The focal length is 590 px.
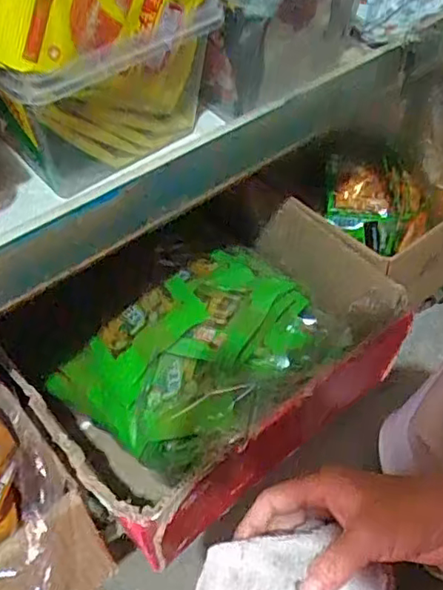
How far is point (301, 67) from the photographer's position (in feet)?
1.545

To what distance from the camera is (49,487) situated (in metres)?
0.467

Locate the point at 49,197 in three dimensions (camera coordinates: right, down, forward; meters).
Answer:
(-0.119, -0.067, 0.415)

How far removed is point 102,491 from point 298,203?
1.106 feet

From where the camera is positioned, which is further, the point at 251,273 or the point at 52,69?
the point at 251,273

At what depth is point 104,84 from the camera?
354mm

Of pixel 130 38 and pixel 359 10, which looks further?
pixel 359 10

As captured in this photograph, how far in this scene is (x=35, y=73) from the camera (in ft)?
1.067

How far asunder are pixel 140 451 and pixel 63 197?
23.3 cm

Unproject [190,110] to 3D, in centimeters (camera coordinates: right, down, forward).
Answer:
(-2.3, -14.0, 45.6)

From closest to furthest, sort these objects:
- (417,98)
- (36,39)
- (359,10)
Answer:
(36,39)
(359,10)
(417,98)

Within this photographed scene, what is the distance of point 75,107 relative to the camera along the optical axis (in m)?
0.372

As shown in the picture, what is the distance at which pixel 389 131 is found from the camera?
68.1 centimetres

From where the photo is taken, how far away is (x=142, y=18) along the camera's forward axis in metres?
0.353

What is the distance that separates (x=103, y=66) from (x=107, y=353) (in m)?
0.285

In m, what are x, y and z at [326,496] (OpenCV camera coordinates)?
(0.065, 0.124, 0.358)

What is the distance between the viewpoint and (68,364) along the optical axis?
58.8 centimetres

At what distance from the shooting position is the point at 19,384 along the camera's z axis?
1.609 feet

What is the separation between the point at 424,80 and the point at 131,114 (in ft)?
1.054

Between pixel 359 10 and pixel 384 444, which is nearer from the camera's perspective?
pixel 359 10

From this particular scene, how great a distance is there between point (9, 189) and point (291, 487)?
27.8 centimetres

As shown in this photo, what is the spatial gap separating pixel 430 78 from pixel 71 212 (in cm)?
39.1

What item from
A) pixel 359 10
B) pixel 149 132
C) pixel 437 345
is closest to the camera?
pixel 149 132
